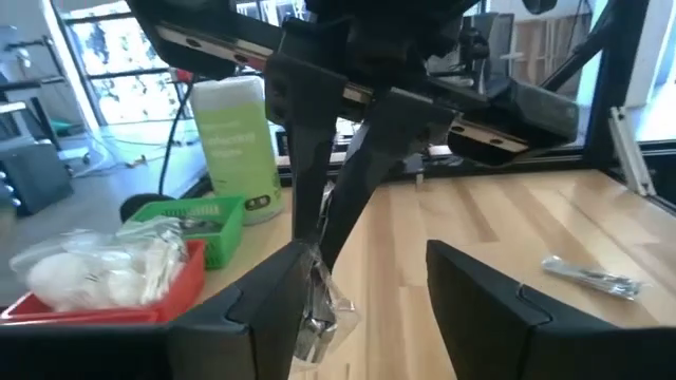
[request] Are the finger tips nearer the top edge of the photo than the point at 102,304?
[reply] Yes.
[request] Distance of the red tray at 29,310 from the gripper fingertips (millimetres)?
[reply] Approximately 381 millimetres.
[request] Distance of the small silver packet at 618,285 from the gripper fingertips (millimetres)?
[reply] Approximately 351 millimetres.
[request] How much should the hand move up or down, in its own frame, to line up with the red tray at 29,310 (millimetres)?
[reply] 158 millimetres down.
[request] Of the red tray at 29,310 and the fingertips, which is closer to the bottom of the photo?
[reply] The red tray at 29,310.
